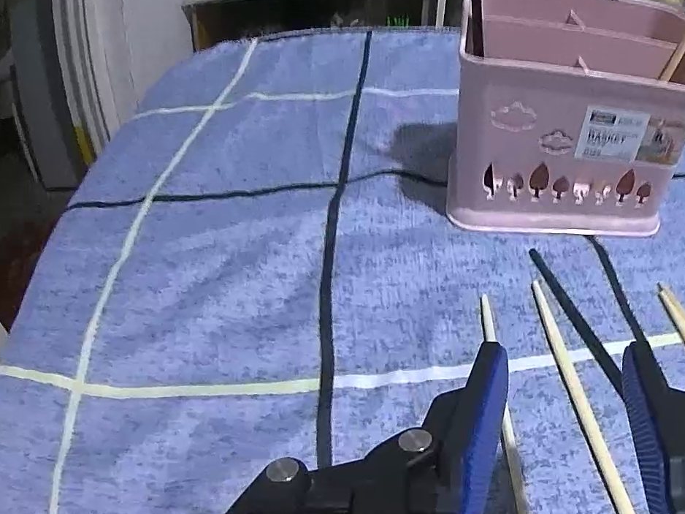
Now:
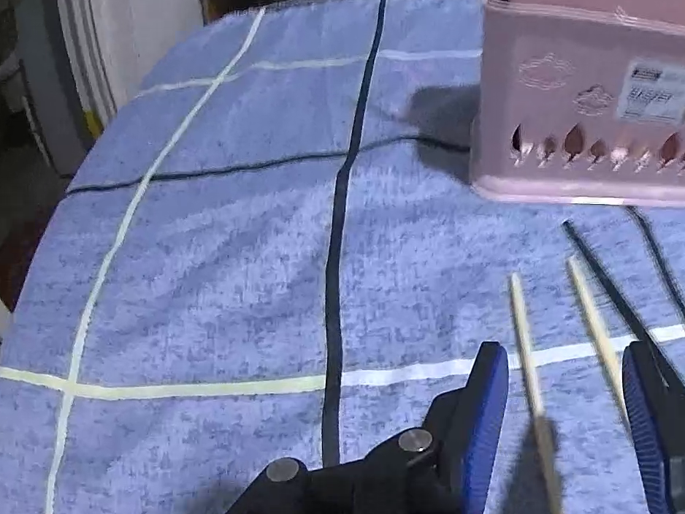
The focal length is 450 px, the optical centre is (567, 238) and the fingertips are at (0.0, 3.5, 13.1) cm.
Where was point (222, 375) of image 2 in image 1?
[225, 377]
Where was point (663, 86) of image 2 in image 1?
[618, 129]
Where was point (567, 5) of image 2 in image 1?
[533, 58]
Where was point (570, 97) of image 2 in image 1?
[536, 139]
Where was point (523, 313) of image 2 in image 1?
[492, 328]
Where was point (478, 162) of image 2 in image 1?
[455, 195]
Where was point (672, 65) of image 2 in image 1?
[627, 110]
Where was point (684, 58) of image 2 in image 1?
[638, 104]
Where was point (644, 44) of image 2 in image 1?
[602, 91]
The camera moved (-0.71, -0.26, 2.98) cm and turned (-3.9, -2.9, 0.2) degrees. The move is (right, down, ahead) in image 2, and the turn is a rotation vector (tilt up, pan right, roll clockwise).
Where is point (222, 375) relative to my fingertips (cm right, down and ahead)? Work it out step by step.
Same point in image 1: (225, 377)
Lens distortion: too large to triangulate
Estimated depth ≈ 14.1 cm
Right of the camera ≈ -14.5 cm
Down from the camera ≈ 5.8 cm
From the fingertips = (right, down, depth) - fingertips = (-14.5, 5.8, 14.1) - (0.0, 3.5, 13.1) = (-14.5, 2.3, 1.0) cm
Would the fingertips close on that exact spot? no
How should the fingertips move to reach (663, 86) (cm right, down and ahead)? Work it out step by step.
Same point in image 1: (618, 129)
Lens distortion: too large to triangulate
Estimated depth ≈ 21.5 cm
Right of the camera ≈ 4.8 cm
Down from the camera ≈ -7.7 cm
From the fingertips = (right, down, depth) - fingertips = (4.8, -7.7, 21.5) - (0.0, 3.5, 13.1) = (4.8, -11.2, 8.4) cm
Would the fingertips close on that exact spot? no
